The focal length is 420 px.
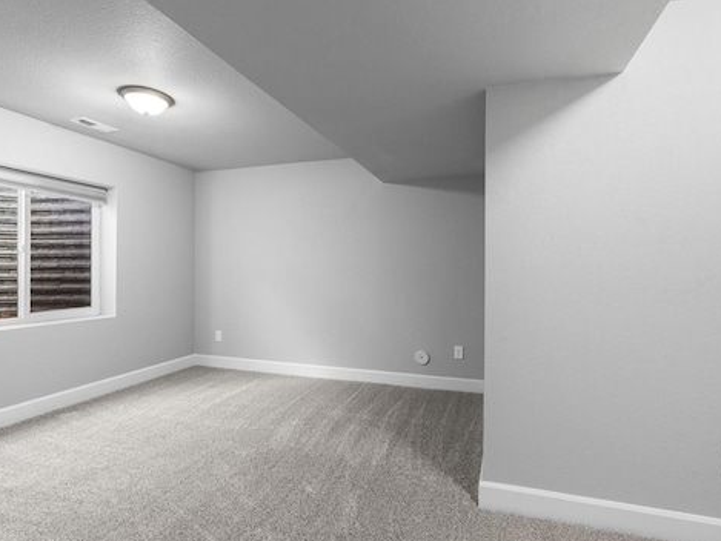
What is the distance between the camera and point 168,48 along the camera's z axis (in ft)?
7.32

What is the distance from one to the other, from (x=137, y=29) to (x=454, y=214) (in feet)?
9.47

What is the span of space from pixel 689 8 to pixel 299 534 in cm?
276

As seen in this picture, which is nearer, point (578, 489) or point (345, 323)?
point (578, 489)

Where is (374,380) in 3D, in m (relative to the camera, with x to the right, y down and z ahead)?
(0.15, 1.13, 4.27)

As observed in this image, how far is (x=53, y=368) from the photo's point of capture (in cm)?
344

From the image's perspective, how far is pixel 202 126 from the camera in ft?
11.3

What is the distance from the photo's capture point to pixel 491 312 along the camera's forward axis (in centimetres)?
201

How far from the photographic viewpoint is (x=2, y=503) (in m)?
2.08

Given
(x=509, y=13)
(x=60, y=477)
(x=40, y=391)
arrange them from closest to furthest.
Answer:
(x=509, y=13), (x=60, y=477), (x=40, y=391)

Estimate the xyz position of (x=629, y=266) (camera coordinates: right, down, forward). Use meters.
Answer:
(1.17, -0.02, 1.78)

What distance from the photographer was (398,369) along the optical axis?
166 inches

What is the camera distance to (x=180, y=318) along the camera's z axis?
15.8ft

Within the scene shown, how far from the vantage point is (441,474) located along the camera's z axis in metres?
2.33

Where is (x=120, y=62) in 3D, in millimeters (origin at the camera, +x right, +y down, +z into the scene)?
(-1329, -1155, 2382)

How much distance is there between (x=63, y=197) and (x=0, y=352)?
4.56 ft

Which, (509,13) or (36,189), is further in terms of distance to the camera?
(36,189)

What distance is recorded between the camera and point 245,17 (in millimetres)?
1463

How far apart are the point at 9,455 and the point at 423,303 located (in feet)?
10.8

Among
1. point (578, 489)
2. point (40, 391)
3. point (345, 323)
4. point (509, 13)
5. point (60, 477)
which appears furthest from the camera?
point (345, 323)

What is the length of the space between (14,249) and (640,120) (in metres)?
4.32

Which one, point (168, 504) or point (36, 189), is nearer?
point (168, 504)

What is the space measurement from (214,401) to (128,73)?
2.55 m
